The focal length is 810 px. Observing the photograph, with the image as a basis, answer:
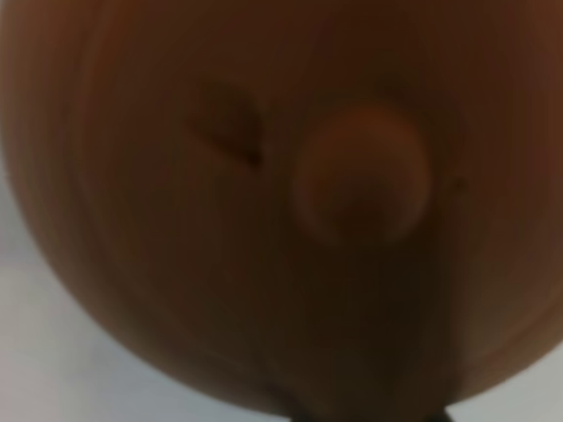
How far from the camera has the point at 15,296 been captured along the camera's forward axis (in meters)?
0.188

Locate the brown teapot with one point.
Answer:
(347, 160)

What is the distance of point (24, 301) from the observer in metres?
0.190

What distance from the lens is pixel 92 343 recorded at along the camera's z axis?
201 millimetres

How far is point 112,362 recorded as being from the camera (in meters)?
0.207

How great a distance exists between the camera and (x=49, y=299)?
0.191m

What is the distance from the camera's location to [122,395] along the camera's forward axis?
0.213 meters

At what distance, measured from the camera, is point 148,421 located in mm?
221

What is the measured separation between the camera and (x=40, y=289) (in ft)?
0.622
